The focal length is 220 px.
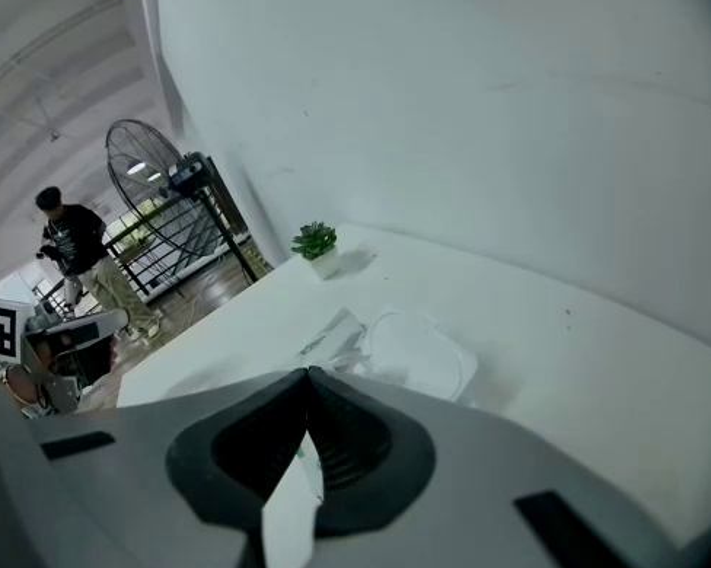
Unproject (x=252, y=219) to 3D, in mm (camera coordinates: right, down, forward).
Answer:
(-655, -415, 1272)

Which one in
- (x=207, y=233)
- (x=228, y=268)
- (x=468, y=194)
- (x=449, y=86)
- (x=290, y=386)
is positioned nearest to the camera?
(x=290, y=386)

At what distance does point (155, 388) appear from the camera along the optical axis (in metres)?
0.252

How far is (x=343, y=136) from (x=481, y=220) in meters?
0.261

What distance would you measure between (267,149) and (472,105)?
59.4 cm

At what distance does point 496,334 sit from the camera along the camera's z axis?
0.683 ft

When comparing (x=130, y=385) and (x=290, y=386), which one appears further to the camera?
(x=130, y=385)

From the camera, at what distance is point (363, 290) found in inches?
12.22

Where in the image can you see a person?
(70, 245)

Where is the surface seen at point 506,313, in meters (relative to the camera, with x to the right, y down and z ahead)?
(0.160, 0.034, 0.219)

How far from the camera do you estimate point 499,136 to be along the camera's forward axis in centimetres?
18.2

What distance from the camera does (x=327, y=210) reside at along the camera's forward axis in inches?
21.28

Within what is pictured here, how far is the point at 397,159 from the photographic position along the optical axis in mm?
295

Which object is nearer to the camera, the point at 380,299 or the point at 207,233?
the point at 380,299

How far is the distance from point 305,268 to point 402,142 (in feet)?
0.867

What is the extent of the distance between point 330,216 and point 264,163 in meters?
0.359

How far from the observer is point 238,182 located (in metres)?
1.060

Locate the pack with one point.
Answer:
(413, 354)

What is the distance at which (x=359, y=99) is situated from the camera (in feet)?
0.855
